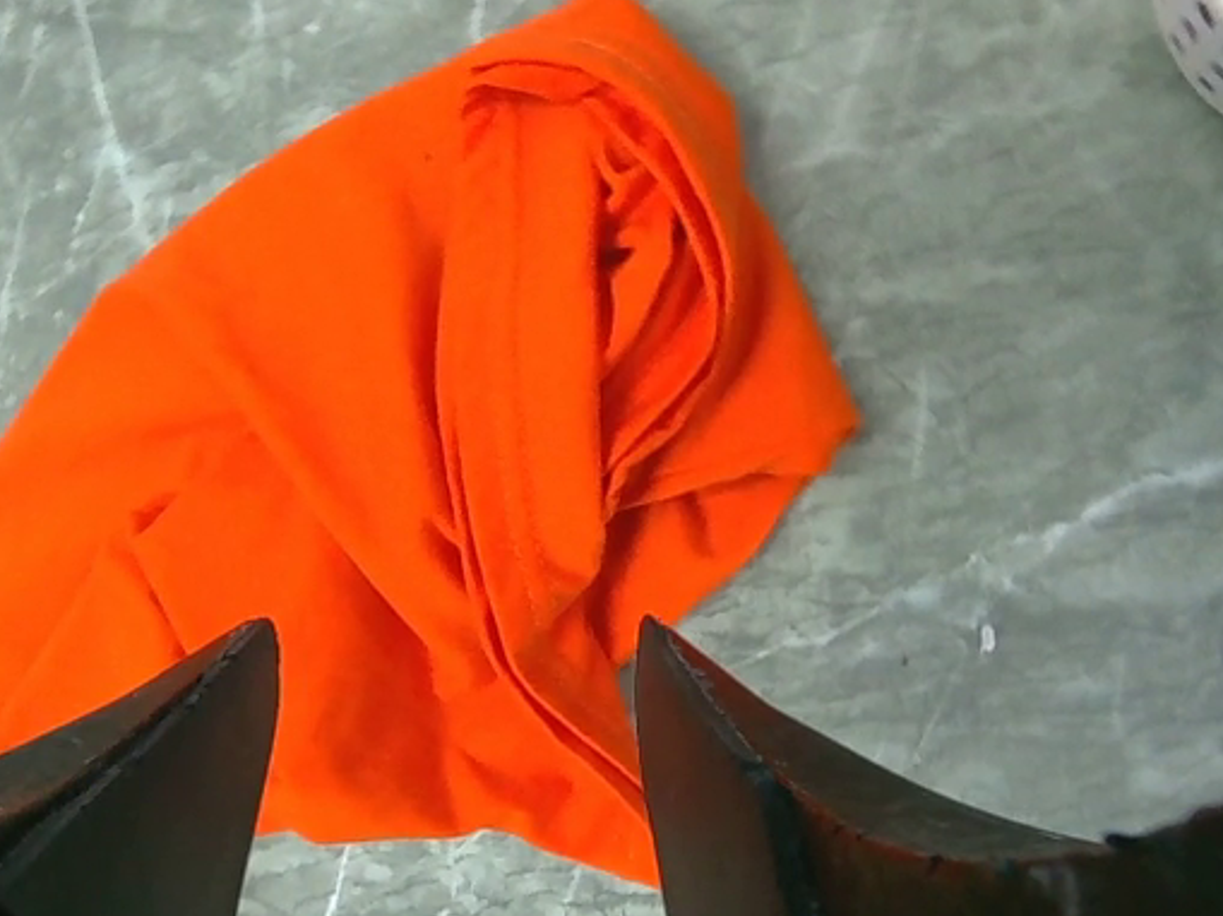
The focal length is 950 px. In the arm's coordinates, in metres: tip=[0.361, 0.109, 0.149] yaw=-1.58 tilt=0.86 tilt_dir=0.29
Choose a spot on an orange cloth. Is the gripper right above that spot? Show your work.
Orange cloth: at (469, 390)
Spot straight below the gripper: (605, 573)
Offset right in the image ~ -0.034 m
Offset up in the image ~ 0.049 m
Image right, in the arm's axes = (cos(yaw), sin(yaw)) = (cos(-1.58), sin(-1.58)) = (-0.009, -1.000)
Image up, in the arm's axes = (-sin(yaw), cos(yaw)) = (1.000, -0.009)
Move = offset right * image right + offset up * image up = -0.034 * (-0.009, -1.000) + 0.049 * (1.000, -0.009) = (0.049, 0.034) m
Goal = tip + move = (0.361, 0.109) + (0.049, 0.034) = (0.410, 0.143) m
Length of the move = sqrt(0.049**2 + 0.034**2) = 0.060 m
Lined up (within 0.02 m)? 0.060 >= 0.02, so no
